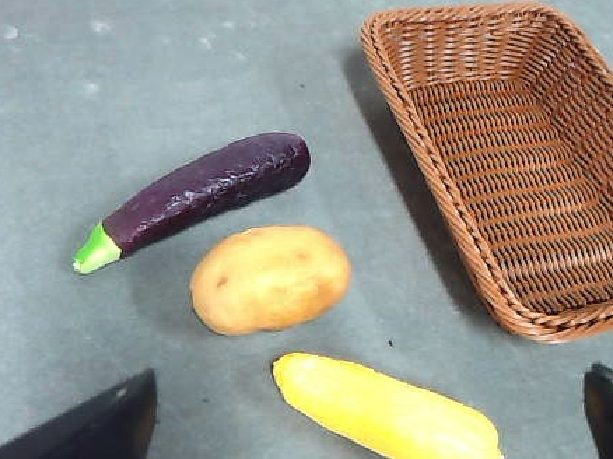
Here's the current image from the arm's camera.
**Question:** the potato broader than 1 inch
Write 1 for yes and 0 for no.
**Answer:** 1

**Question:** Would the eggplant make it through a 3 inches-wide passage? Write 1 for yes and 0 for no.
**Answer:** 1

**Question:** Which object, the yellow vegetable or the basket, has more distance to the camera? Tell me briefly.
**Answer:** the basket

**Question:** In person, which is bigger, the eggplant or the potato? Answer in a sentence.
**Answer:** The eggplant is the bigger object.

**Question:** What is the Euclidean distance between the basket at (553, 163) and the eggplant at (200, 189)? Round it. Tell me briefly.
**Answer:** Best guess: 11 inches.

